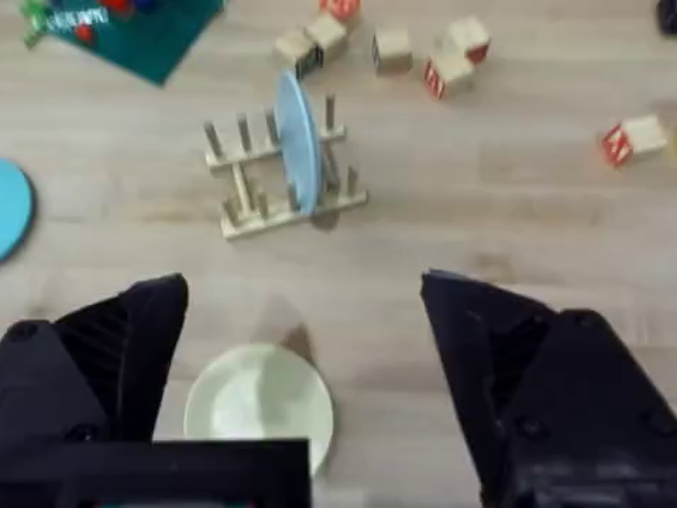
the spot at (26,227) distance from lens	43.5cm
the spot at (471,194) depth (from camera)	46.2cm
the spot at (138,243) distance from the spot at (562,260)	36.1cm
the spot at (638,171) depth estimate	47.4cm
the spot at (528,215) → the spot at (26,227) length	43.9cm
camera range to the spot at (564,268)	44.5cm
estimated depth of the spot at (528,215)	45.8cm
